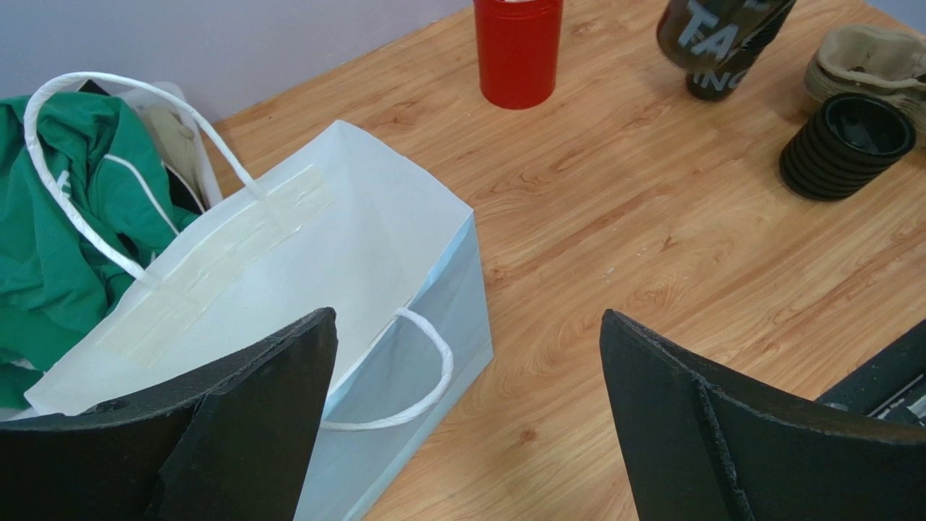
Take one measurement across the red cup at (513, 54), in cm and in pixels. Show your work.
Real size ~ 9.8 cm
Opposite edges: (478, 54), (557, 54)
Apparent size = 557 - 478 = 79 px
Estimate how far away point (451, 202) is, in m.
0.249
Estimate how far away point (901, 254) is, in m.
0.499
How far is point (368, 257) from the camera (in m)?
0.388
